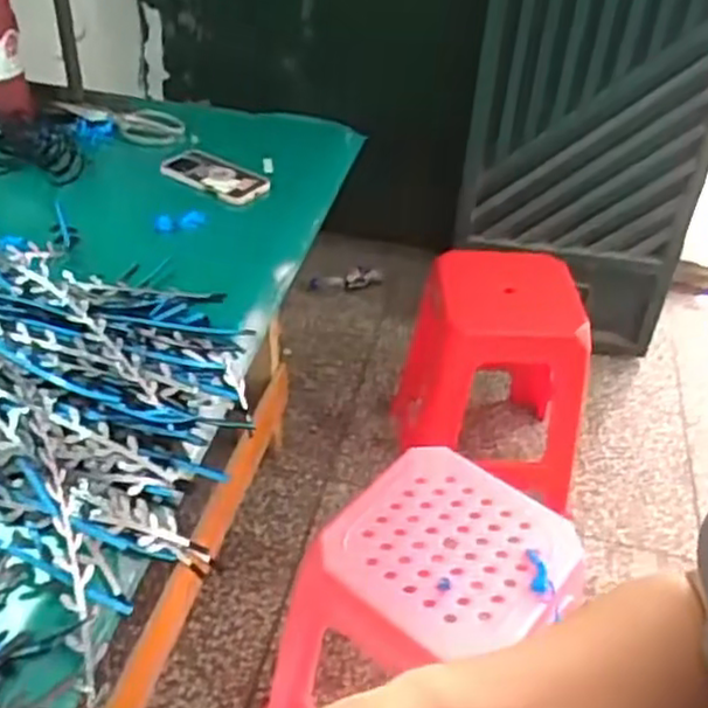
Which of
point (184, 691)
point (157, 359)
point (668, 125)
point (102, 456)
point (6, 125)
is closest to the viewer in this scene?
point (102, 456)

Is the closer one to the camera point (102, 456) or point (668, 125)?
point (102, 456)

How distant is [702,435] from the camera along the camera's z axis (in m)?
1.888

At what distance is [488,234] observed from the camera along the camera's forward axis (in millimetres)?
1917

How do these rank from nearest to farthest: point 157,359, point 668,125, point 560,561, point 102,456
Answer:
point 102,456 < point 157,359 < point 560,561 < point 668,125

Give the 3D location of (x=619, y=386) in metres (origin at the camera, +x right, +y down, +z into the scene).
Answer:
(0.646, 0.077, 1.959)

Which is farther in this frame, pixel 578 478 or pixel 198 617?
pixel 578 478

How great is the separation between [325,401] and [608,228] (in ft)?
2.509

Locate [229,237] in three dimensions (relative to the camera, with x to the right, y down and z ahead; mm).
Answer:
(-182, -170, 1168)

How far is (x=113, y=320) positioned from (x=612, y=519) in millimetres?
1203

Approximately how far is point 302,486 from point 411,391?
1.103 feet

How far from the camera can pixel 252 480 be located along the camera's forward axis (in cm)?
165.4

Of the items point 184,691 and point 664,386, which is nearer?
point 184,691

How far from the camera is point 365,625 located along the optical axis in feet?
3.315

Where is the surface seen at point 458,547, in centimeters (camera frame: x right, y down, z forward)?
(13.6, 25.0, 106.3)

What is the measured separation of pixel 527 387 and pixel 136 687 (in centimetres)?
100.1

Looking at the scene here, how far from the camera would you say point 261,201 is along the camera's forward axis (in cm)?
116.1

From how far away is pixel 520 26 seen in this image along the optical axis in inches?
75.16

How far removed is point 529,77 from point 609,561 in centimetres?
125.6

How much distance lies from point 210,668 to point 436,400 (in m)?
0.738

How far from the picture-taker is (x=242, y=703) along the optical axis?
4.391 ft

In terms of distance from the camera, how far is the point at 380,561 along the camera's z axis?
3.381 ft

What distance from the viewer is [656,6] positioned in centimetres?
175.3
